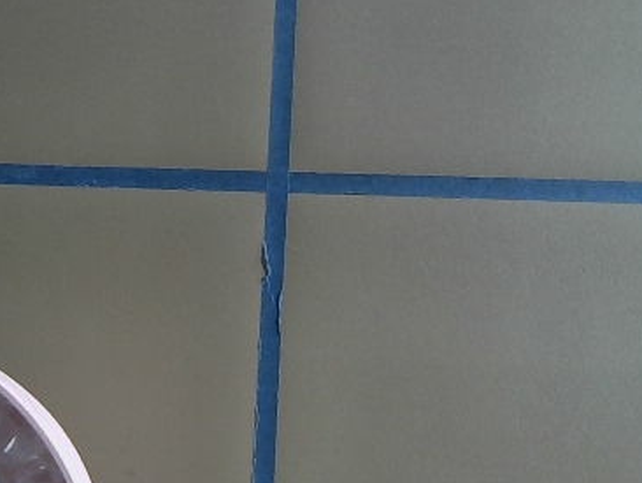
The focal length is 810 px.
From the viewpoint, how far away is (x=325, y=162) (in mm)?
387

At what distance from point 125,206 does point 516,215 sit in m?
0.184

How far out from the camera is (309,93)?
0.389 metres

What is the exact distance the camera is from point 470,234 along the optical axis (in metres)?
0.386

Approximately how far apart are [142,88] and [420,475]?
225mm

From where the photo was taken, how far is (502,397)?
1.249 feet

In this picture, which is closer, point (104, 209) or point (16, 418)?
point (16, 418)

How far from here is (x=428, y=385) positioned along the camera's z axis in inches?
14.97

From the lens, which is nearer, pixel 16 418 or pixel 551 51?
pixel 16 418

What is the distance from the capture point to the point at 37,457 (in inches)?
12.68

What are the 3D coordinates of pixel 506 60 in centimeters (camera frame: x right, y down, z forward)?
(8.6, -8.4, 39.2)

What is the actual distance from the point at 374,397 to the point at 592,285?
0.369 feet

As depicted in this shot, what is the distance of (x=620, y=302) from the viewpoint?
38.5 centimetres

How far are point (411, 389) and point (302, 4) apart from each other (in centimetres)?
18.9

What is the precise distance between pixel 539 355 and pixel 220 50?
20.7cm

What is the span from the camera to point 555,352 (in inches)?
15.07

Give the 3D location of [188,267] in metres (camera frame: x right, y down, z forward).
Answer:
(-0.063, 0.013, 0.382)

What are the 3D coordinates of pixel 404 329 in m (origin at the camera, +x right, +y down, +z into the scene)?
(0.039, 0.041, 0.382)

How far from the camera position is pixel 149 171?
0.385 m

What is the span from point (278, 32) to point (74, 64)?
100 millimetres
